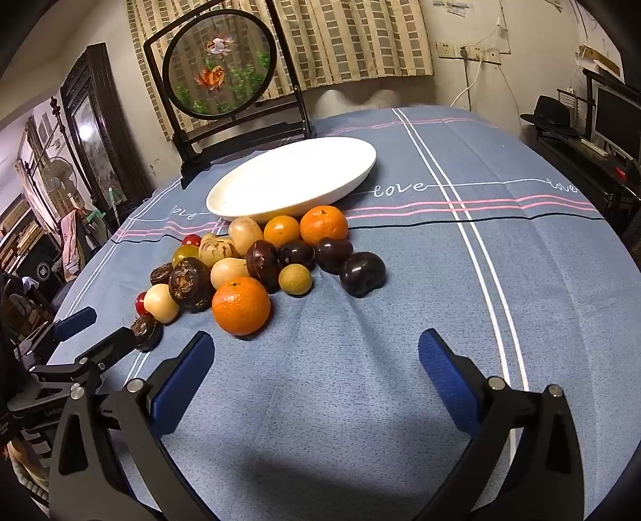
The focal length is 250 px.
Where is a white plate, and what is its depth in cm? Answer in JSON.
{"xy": [299, 176], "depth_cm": 36.9}
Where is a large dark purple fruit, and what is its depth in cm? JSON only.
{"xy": [363, 270], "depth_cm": 17.6}
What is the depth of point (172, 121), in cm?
49.3
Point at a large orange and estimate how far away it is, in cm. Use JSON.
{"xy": [323, 221], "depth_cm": 21.7}
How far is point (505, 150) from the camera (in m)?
0.29
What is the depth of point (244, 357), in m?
0.17
